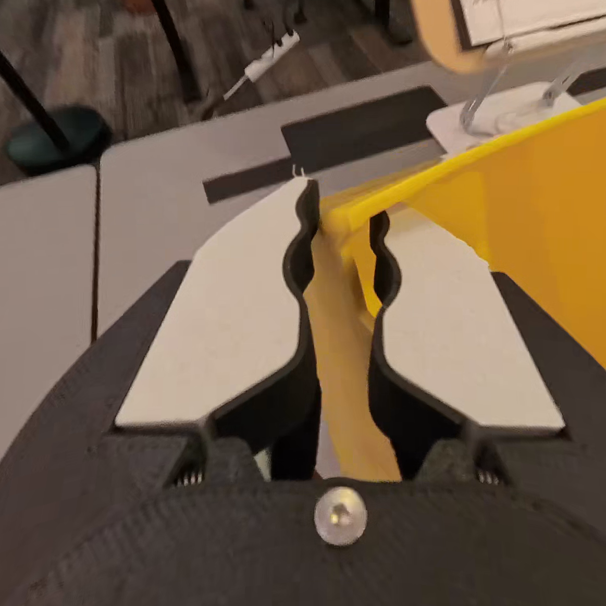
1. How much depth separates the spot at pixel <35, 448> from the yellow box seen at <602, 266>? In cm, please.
16.3 centimeters
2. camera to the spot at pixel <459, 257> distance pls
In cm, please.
9.2 centimeters
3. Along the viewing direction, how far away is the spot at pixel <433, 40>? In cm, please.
37.2 centimeters
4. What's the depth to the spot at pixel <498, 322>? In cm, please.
7.8 centimeters
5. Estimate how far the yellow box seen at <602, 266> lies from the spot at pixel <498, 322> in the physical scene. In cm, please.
21.1 centimeters
